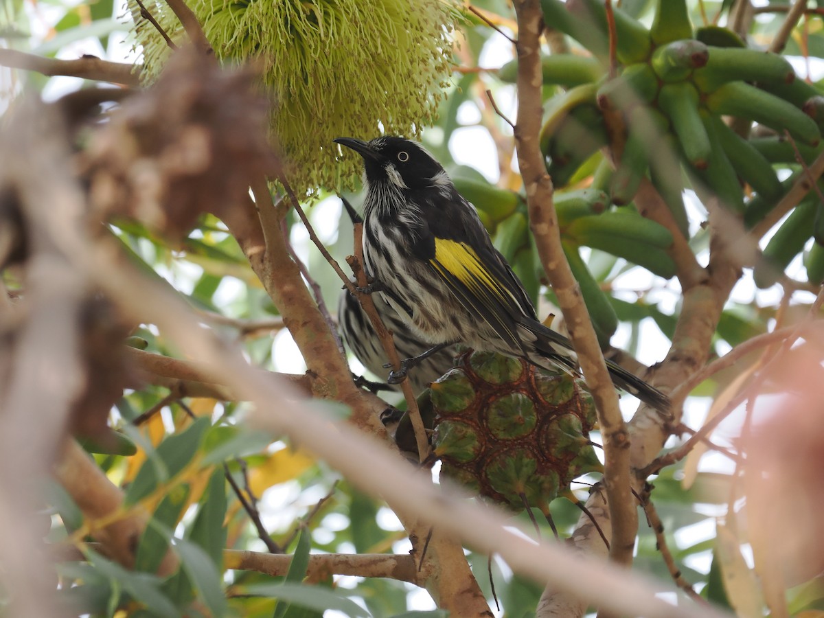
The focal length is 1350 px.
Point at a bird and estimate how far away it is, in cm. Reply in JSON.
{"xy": [452, 266], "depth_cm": 51.3}
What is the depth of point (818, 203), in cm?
46.8
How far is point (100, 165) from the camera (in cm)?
25.0
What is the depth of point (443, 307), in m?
0.52
